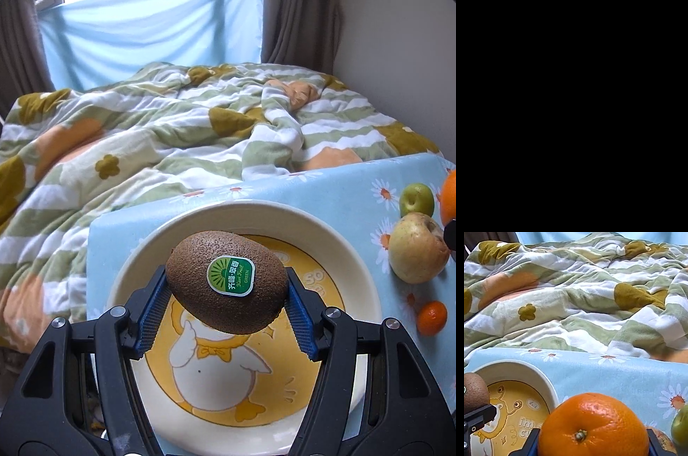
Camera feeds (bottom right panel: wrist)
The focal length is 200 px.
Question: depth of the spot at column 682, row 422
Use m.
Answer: 0.163m

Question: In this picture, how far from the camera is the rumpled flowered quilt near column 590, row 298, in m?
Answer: 0.649m

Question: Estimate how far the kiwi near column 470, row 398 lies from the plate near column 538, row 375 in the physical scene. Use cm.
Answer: 9.1cm

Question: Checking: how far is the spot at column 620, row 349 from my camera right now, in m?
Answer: 0.437m

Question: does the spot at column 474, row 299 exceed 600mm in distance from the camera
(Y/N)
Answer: Y

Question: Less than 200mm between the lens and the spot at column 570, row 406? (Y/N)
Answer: Y

